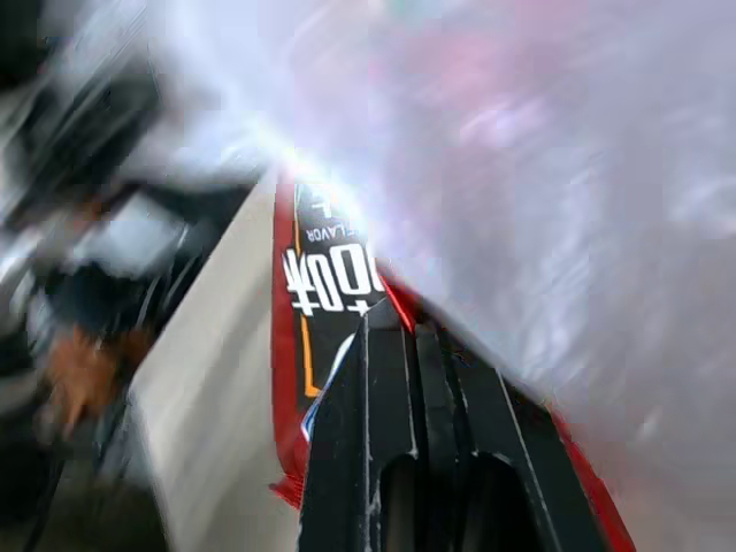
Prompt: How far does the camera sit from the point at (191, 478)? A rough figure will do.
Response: The depth is 37 centimetres.

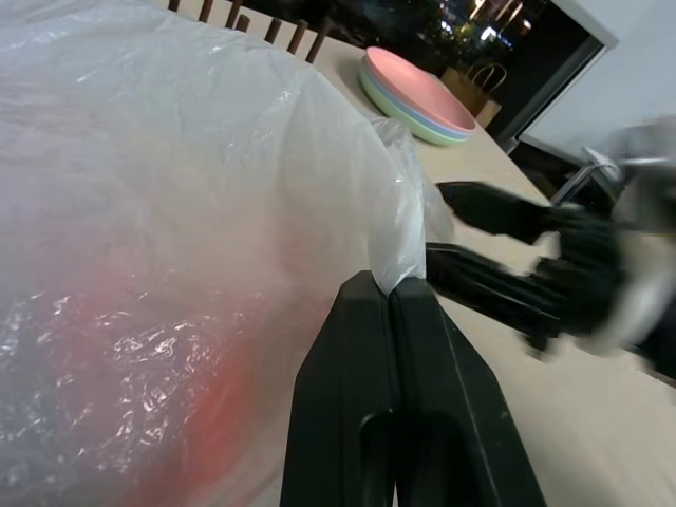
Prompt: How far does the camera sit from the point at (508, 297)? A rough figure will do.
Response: The depth is 15 centimetres.

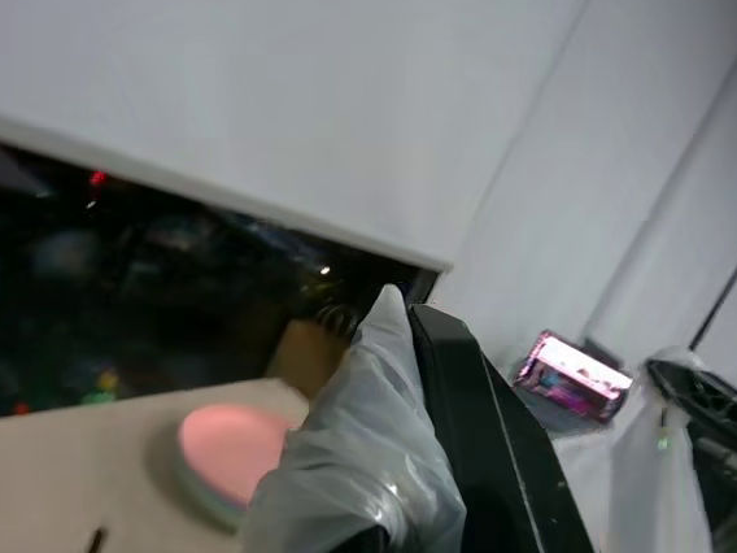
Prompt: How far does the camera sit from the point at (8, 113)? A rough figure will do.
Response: The depth is 58 centimetres.

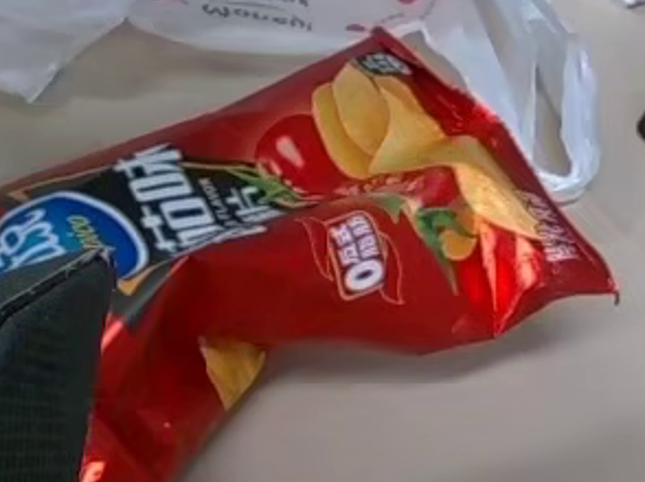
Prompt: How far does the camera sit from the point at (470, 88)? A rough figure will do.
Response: The depth is 38 centimetres.

